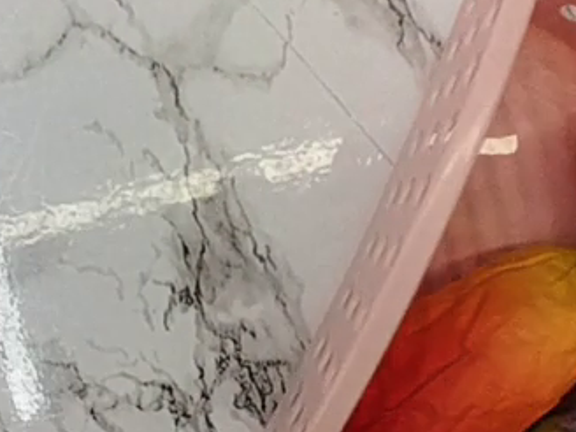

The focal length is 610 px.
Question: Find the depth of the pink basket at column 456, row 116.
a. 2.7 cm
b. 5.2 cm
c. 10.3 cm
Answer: c

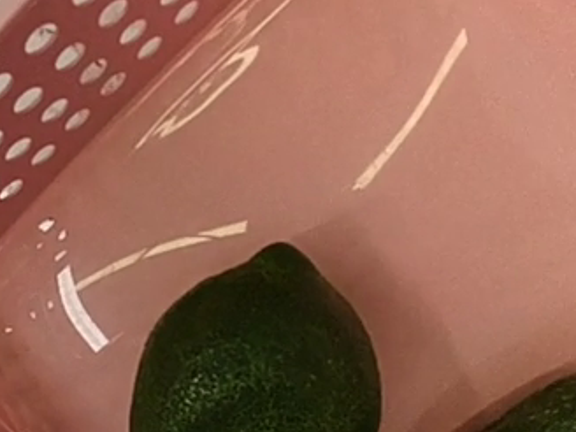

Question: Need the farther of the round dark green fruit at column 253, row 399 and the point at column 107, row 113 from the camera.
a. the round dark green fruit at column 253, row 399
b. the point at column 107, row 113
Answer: b

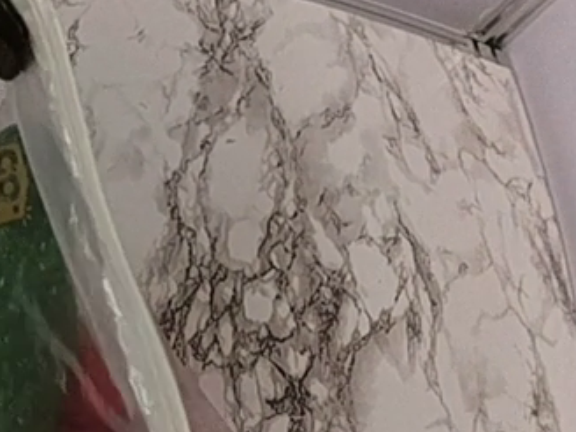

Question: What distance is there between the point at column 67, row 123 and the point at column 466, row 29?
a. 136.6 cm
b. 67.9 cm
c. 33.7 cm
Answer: b

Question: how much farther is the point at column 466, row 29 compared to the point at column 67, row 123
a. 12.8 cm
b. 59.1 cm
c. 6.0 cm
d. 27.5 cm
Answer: b

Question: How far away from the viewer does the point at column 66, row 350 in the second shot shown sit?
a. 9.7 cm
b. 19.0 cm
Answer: b

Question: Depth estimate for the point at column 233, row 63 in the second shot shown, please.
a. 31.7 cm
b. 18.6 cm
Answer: b

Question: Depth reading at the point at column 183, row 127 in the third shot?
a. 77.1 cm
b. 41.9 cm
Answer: b

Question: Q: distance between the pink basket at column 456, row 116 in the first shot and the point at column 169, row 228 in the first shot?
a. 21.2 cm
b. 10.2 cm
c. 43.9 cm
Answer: b

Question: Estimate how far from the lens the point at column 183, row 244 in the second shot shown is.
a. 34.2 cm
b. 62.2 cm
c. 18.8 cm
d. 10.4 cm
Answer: c

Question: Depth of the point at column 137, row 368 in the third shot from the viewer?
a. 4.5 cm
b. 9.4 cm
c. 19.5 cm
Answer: b

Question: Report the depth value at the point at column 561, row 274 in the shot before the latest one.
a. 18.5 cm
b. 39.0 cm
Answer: a

